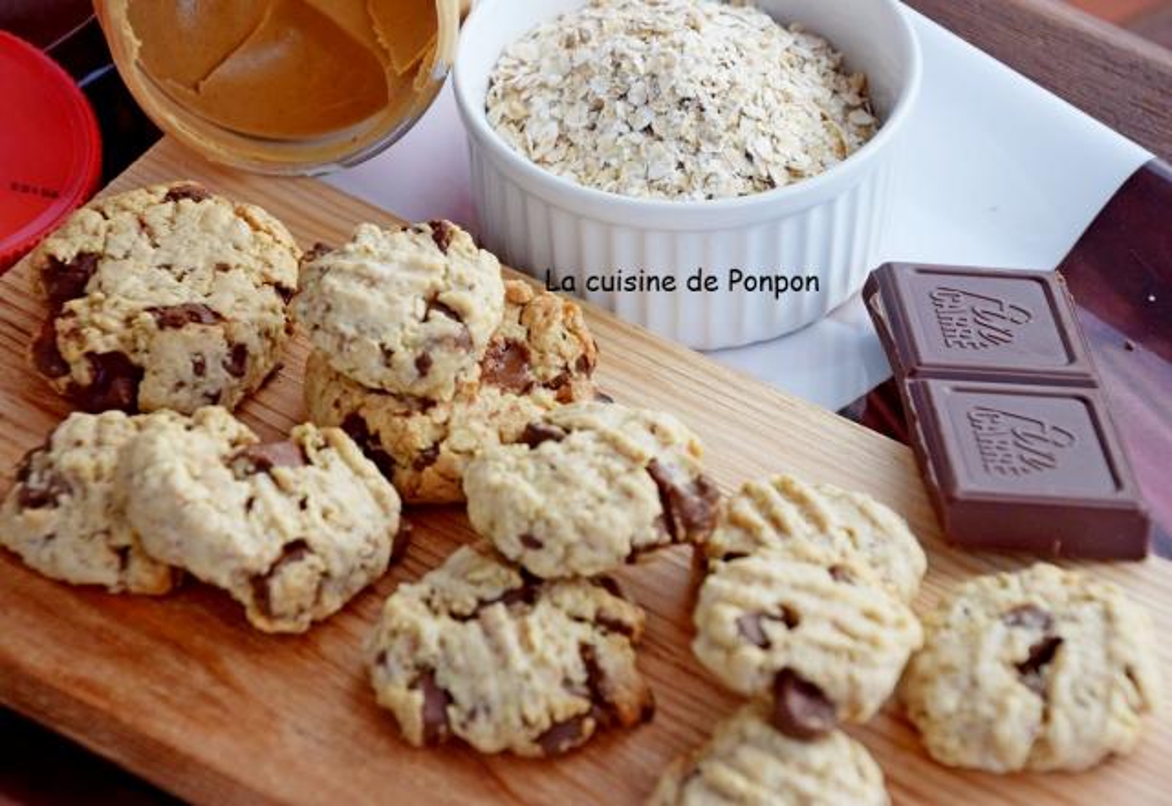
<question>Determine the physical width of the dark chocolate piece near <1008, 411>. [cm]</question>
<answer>3.2 cm</answer>
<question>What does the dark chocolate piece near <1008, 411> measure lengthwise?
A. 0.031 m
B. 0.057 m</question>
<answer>B</answer>
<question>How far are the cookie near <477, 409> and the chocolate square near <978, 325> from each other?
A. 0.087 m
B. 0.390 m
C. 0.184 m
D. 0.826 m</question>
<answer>A</answer>
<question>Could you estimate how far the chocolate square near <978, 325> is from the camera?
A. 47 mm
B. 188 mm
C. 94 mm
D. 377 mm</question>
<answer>D</answer>
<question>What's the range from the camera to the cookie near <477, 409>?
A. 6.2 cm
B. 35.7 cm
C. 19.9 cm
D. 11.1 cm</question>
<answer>B</answer>
